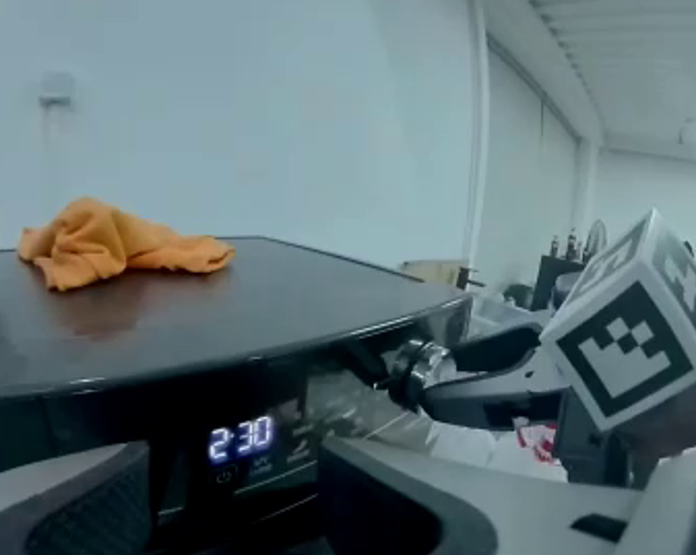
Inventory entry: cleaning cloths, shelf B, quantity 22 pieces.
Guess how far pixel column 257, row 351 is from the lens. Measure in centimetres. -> Approx. 16.0 cm.
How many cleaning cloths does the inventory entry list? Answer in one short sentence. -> The entry lists 22 pieces.
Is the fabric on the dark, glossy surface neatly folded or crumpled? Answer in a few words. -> Crumpled in a heap
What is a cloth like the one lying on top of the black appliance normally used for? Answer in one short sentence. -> It is normally used for wiping or drying surfaces.
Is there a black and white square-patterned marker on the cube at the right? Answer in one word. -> Yes
